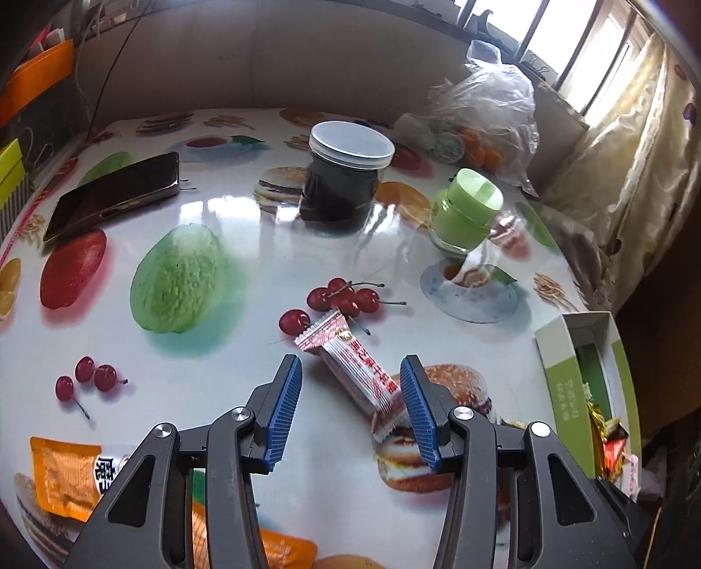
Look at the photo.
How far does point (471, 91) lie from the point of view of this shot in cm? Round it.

25cm

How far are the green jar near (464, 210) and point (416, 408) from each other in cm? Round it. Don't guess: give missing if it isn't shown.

17cm

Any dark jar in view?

yep

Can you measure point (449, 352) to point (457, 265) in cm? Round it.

9cm

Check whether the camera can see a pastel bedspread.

nope

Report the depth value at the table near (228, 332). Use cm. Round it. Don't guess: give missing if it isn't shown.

15cm

